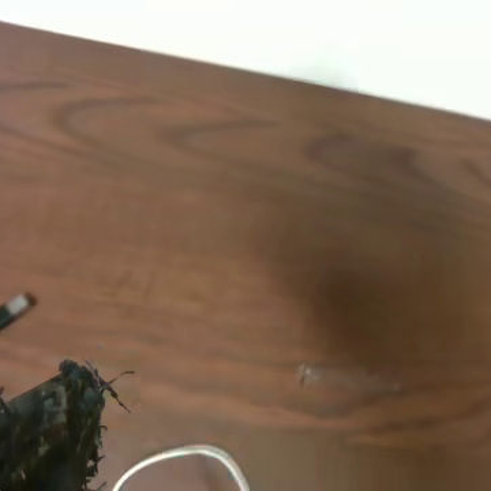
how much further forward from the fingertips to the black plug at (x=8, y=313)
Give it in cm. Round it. 20 centimetres
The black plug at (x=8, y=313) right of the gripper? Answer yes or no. No
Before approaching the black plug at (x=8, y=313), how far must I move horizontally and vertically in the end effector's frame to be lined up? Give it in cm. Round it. 23 centimetres left, 11 centimetres down
